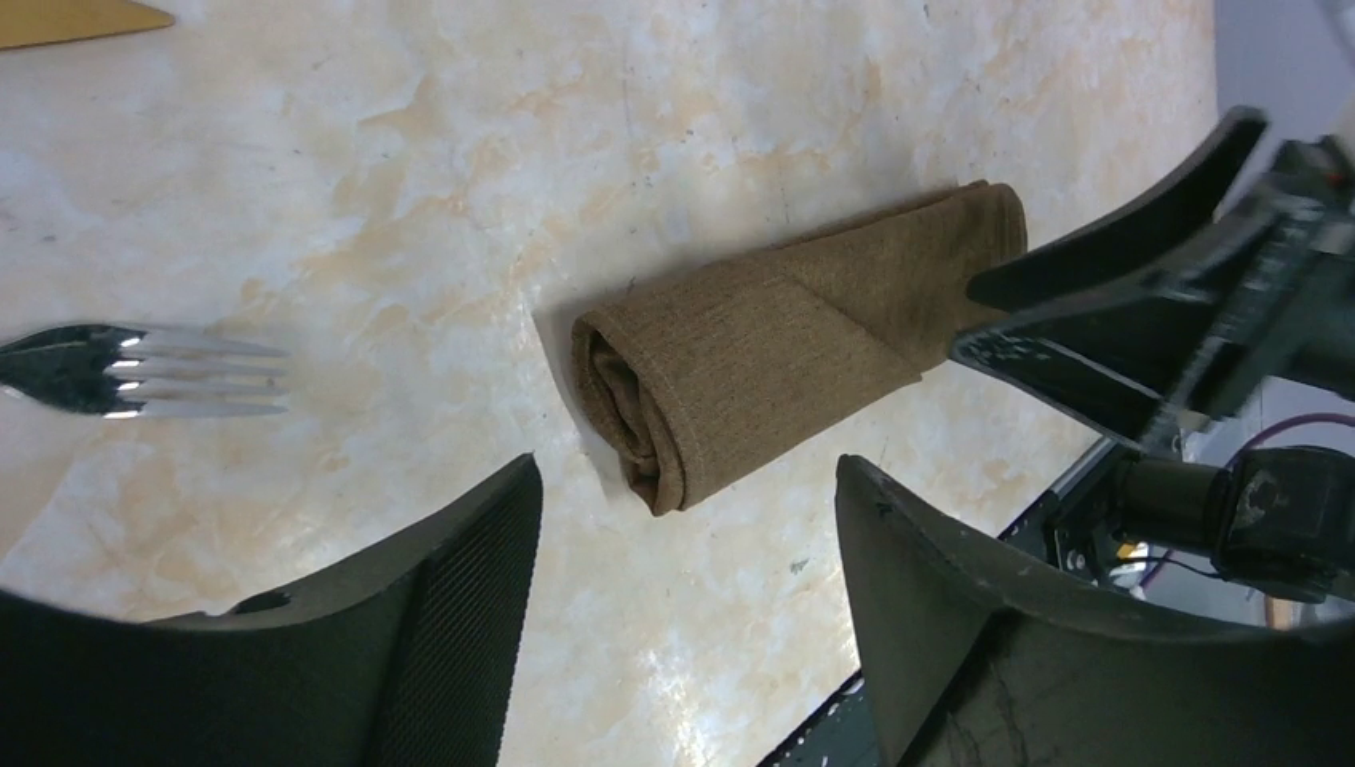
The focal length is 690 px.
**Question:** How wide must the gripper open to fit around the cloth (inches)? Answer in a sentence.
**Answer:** I'd put it at 3 inches.

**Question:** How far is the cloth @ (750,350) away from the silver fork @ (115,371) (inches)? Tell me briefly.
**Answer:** Roughly 7 inches in a straight line.

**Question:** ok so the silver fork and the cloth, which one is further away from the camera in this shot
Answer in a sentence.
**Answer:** The cloth sits farther back.

